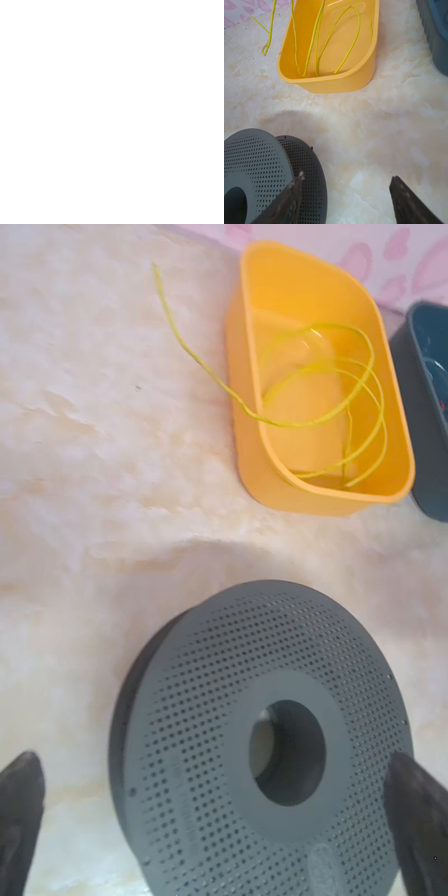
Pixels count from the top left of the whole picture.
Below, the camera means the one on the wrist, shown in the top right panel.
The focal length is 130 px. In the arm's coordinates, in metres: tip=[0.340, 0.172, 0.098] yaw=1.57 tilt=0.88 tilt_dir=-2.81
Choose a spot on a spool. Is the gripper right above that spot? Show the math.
Spool: at (245, 155)
Spot straight below the gripper: (367, 173)
Offset right in the picture ≈ -0.155 m
Offset up in the picture ≈ 0.024 m
Picture right, in the arm's axes = (cos(yaw), sin(yaw)) = (cos(1.57), sin(1.57)) = (0.001, 1.000)
Picture up, in the arm's axes = (-sin(yaw), cos(yaw)) = (-1.000, 0.001)
Move = offset right × picture right + offset up × picture up = -0.155 × (0.001, 1.000) + 0.024 × (-1.000, 0.001) = (-0.024, -0.155) m
Target = tip + move = (0.340, 0.172) + (-0.024, -0.155) = (0.316, 0.017) m
Length of the move = √((-0.024)² + (-0.155)²) = 0.157 m
Lined up (within 0.02 m)? 0.157 ≥ 0.02, so no
